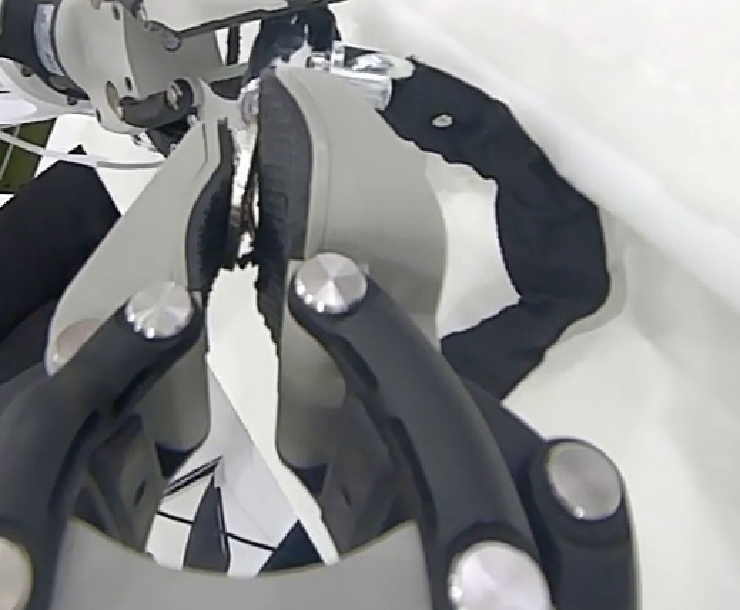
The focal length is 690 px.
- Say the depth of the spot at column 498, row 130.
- around 231 mm
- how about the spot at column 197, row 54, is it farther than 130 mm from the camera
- yes
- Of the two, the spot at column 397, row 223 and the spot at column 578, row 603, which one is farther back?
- the spot at column 397, row 223
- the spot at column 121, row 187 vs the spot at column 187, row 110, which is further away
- the spot at column 121, row 187
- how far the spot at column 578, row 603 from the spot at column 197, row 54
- around 202 mm
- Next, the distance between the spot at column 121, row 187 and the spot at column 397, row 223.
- around 475 mm
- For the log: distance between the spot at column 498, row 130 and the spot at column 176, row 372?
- around 171 mm
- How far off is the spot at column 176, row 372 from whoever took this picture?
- around 89 mm
